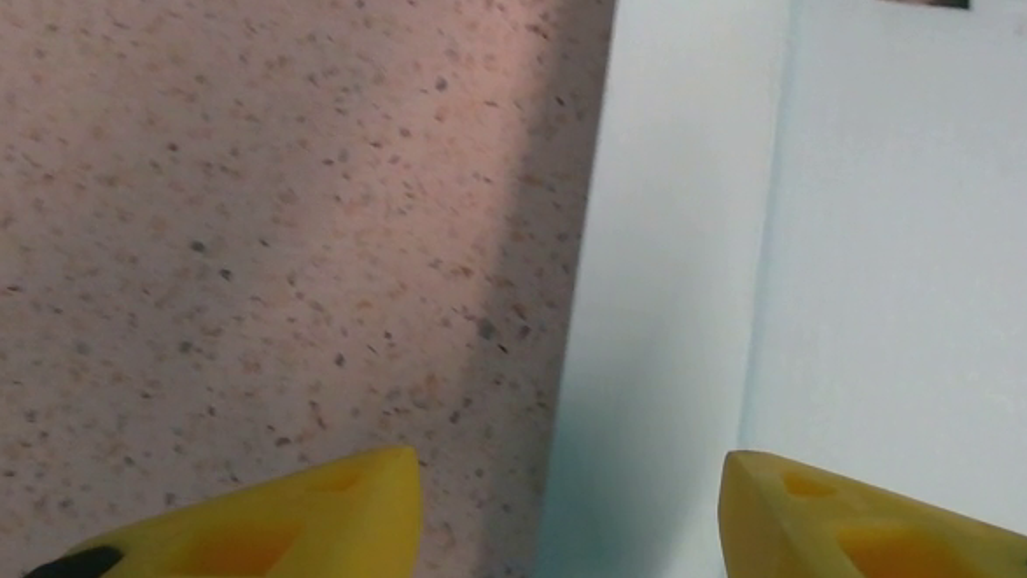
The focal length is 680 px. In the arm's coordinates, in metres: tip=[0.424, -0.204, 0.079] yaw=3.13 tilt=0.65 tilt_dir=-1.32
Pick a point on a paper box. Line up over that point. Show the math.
Paper box: at (849, 265)
Where the gripper would land: (624, 427)
Error right in the picture ~ 0.050 m
Error up in the picture ~ 0.036 m
Picture right, in the arm's axes = (cos(yaw), sin(yaw)) = (cos(3.13), sin(3.13)) = (-1.000, 0.012)
Picture up, in the arm's axes = (-sin(yaw), cos(yaw)) = (-0.012, -1.000)
Move = error right * picture right + error up * picture up = 0.050 * (-1.000, 0.012) + 0.036 * (-0.012, -1.000) = (-0.050, -0.035) m
Target = tip + move = (0.424, -0.204) + (-0.050, -0.035) = (0.374, -0.239) m
Length of the move = sqrt((-0.050)**2 + (-0.035)**2) = 0.061 m
Already lined up (within 0.02 m)? 0.061 >= 0.02, so no
